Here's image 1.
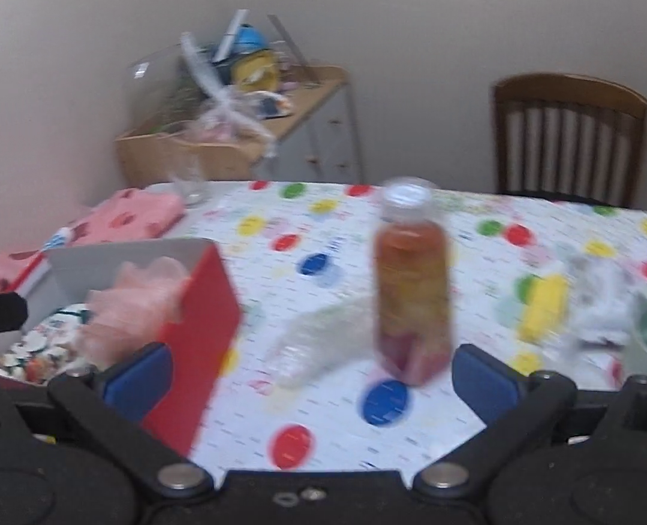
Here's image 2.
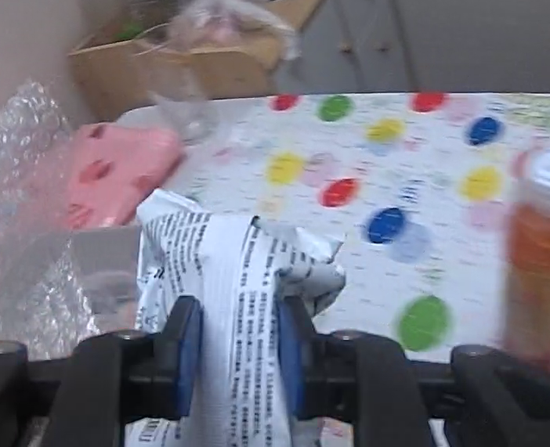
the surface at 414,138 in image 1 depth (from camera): 1324 mm
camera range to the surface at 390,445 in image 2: 67 mm
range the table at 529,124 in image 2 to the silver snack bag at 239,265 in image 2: 514 mm
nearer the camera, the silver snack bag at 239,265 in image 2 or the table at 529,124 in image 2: the silver snack bag
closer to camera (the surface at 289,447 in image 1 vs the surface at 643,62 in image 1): the surface at 289,447 in image 1
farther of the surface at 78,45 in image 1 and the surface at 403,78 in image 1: the surface at 403,78 in image 1
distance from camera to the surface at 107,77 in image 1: 871 mm
